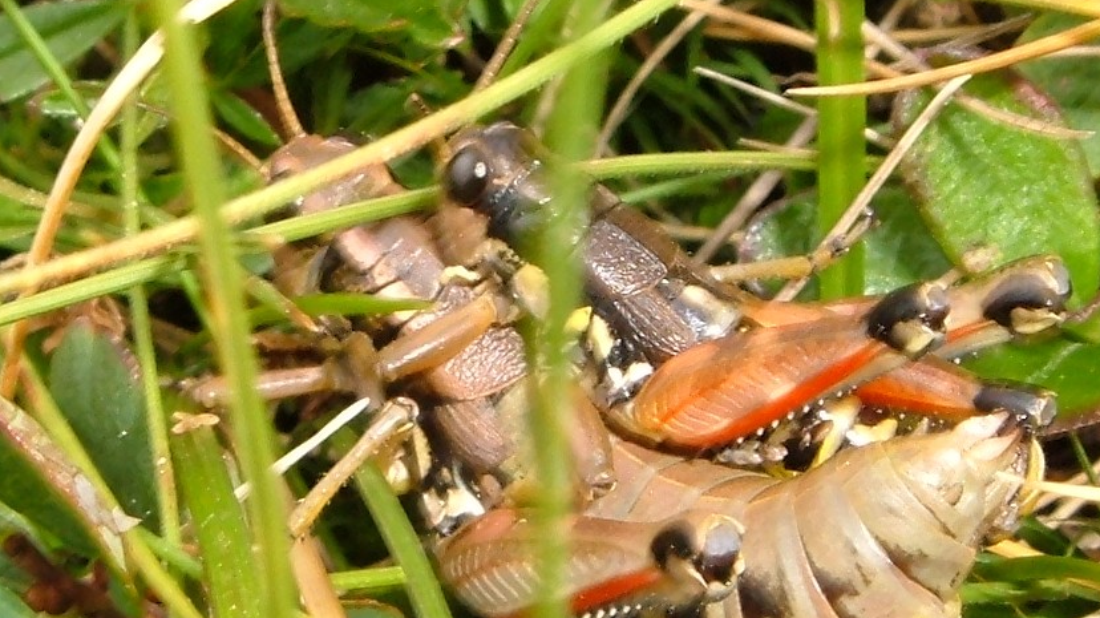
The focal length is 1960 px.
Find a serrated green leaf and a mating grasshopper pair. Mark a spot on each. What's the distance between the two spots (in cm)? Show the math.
Serrated green leaf: pixel (1003, 181), depth ≈ 7.1 cm
Mating grasshopper pair: pixel (696, 436), depth ≈ 6.7 cm
Offset across the image ≈ 1.5 cm
Depth offset = 7.1 − 6.7 = 0.4 cm
Straight-line distance = √(offset across the image² + depth offset²) = √(1.5² + 0.4²) = 1.6 cm
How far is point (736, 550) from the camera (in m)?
0.060
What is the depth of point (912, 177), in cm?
7.2
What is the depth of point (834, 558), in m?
0.059
